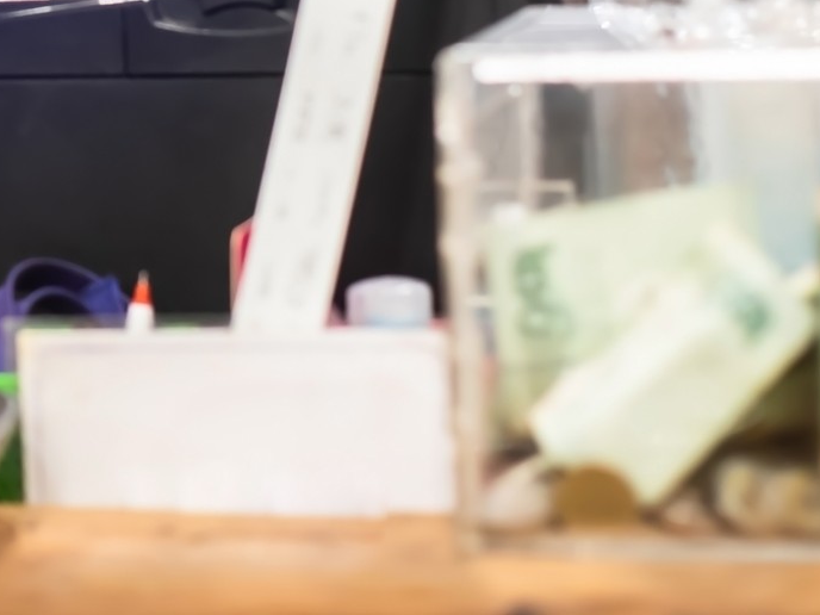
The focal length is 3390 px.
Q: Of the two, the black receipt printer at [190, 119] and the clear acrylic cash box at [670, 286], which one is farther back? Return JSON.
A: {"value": "black receipt printer"}
